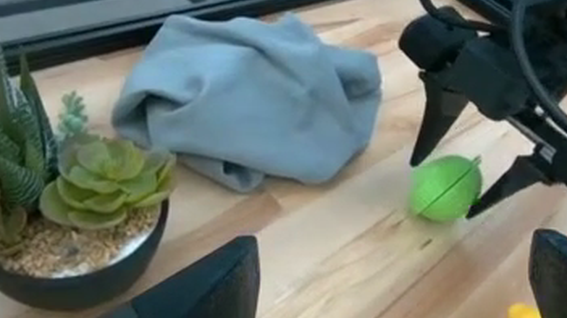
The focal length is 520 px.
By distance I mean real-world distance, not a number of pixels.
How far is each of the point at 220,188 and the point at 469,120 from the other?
0.28 metres

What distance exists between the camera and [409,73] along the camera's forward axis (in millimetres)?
569

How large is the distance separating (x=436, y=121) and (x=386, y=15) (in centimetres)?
29.9

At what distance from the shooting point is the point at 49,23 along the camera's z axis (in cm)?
193.6

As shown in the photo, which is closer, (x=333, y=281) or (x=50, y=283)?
(x=50, y=283)

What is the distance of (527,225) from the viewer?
1.431ft

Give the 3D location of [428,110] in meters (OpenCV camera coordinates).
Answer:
(0.114, -0.038, 0.399)

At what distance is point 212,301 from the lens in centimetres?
8.1

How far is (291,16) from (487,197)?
0.780 ft

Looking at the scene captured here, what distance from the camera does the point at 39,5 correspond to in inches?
78.61

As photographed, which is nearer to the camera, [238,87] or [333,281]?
[333,281]

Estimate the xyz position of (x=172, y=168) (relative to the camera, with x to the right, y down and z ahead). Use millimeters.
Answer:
(-61, 6, 302)

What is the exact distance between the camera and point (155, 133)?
388 millimetres

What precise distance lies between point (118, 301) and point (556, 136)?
0.30 meters

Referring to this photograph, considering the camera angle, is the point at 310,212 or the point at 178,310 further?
the point at 310,212

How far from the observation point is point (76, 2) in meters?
2.06

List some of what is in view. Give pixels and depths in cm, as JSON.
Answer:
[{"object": "grey cloth", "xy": [254, 96], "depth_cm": 39.7}]

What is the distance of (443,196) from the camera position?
38.8cm
